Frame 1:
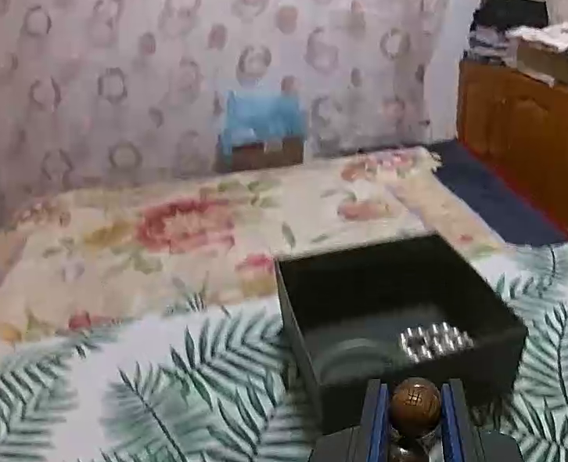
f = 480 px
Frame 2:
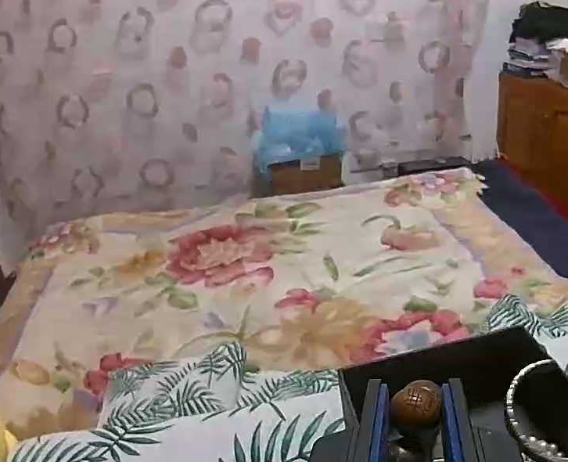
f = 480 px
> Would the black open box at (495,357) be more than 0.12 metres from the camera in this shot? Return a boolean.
True
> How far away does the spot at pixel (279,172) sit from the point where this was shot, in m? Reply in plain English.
The spot at pixel (279,172) sits about 1.90 metres away.
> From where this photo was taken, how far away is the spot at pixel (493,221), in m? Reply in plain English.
It's roughly 1.15 metres from the lens.
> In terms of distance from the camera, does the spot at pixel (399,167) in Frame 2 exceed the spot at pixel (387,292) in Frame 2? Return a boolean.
True
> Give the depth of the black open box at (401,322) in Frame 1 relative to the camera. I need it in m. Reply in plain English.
Looks like 0.35 metres.
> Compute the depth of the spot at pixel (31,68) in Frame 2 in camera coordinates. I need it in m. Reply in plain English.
I'd estimate 1.79 metres.
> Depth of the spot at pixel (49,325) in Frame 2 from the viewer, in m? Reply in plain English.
Its depth is about 0.92 metres.
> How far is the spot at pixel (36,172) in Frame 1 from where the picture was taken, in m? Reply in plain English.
The depth is 2.01 metres.
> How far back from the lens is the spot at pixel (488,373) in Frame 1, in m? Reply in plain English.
Maybe 0.26 metres.
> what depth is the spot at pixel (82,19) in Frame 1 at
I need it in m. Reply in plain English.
About 1.80 metres from the camera.
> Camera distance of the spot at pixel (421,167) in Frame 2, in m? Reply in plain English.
It's about 2.11 metres away.
